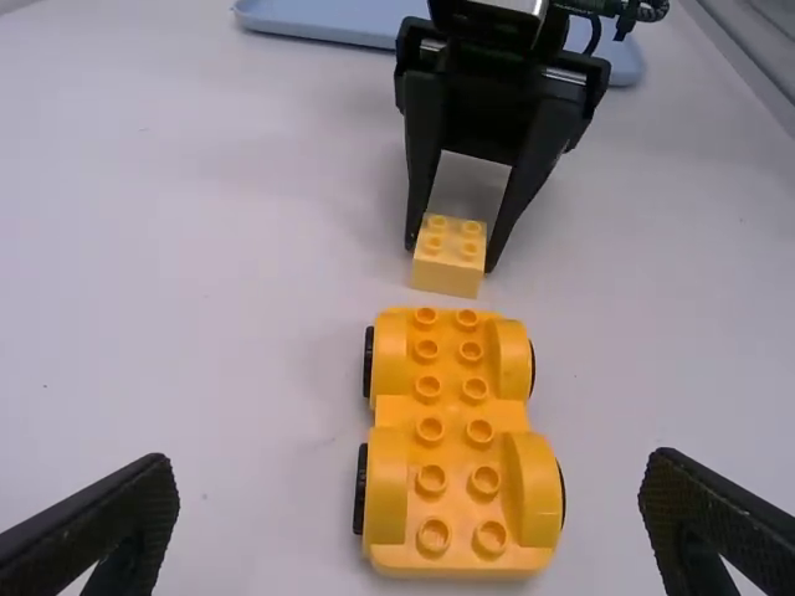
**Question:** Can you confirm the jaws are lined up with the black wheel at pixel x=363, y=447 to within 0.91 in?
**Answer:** No.

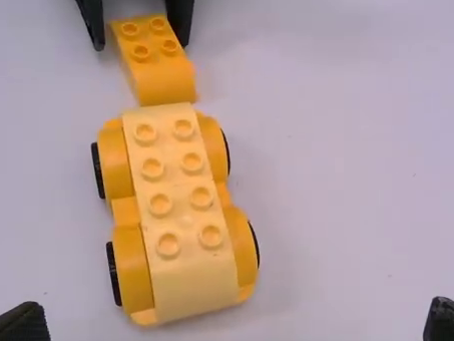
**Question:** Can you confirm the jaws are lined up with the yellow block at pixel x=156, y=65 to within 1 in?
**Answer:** No.

